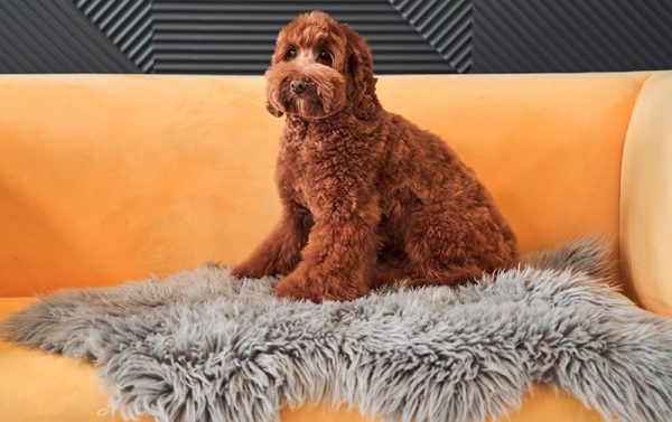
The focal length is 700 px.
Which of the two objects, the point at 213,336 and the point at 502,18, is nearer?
the point at 213,336

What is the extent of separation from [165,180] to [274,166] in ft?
1.10

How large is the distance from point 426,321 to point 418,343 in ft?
0.27

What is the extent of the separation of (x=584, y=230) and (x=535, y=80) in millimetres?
495

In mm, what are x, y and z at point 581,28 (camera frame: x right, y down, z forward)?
(916, -680, 2600)

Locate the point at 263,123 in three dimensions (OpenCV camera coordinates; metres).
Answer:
(-0.22, -0.27, 2.16)

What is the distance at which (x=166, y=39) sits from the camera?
2598mm

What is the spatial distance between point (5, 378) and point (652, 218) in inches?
61.0

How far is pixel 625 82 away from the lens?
2.14 meters

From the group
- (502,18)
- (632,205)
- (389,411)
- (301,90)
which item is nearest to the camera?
(389,411)

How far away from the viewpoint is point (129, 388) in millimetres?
1301

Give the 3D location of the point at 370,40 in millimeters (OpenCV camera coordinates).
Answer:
(130, -646, 2648)

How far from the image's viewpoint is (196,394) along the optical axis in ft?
4.23

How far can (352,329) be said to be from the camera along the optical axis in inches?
56.3

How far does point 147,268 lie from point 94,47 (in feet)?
3.18

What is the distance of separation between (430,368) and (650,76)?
1.32 m

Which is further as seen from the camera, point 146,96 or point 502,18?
point 502,18

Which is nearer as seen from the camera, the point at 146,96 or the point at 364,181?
the point at 364,181

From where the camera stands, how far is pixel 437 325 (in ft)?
4.66

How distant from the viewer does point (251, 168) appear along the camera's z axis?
214cm

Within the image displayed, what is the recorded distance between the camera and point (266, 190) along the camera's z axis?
84.5 inches

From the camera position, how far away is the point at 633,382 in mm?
1314

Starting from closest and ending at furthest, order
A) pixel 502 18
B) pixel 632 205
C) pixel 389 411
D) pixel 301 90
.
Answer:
1. pixel 389 411
2. pixel 301 90
3. pixel 632 205
4. pixel 502 18
